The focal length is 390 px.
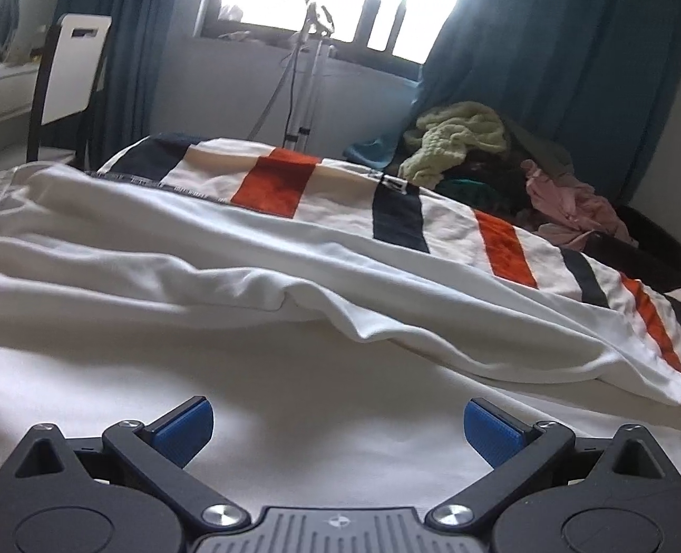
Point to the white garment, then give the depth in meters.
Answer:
[209,278], 0.282 meters

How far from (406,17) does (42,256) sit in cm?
196.2

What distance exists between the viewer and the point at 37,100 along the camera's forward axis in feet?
2.826

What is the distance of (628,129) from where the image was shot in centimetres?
163.7

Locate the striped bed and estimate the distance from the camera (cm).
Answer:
(504,251), 68.1 cm

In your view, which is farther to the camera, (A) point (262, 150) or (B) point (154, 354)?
(A) point (262, 150)

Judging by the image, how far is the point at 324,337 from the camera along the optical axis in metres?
0.307

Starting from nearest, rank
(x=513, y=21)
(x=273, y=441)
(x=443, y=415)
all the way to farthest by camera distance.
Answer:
(x=273, y=441), (x=443, y=415), (x=513, y=21)

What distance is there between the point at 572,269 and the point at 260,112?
1507 mm

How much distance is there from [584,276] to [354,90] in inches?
53.89

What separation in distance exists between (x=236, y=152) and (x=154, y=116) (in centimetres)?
146.4

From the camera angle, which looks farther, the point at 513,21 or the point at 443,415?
the point at 513,21

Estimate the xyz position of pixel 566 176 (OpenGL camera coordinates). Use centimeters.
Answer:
(99.8, 46.1, -150.1)

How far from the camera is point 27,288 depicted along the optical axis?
0.213 meters

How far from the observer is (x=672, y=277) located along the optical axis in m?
1.203

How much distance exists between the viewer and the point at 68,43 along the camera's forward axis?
84.8 cm

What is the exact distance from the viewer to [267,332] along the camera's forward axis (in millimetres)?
297

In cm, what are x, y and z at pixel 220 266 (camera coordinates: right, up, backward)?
(-10.9, 1.0, -34.7)

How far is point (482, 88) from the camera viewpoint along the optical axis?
62.79 inches
